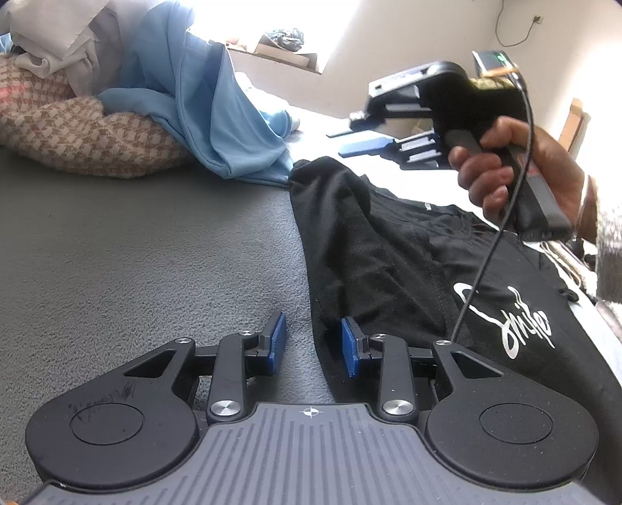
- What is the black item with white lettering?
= It is a garment that looks like a T-shirt.
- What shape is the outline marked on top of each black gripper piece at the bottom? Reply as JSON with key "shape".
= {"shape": "oval"}
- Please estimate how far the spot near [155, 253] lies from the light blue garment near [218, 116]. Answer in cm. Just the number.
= 11.8
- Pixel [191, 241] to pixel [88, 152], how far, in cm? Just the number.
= 10.3
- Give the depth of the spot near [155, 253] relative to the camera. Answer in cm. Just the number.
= 13.8
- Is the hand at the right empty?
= No, it is holding a black gripper device.
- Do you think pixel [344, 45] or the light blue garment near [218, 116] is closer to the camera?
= light blue garment near [218, 116]
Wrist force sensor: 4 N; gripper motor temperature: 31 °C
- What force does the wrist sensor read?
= The wrist force sensor reads 4 N.
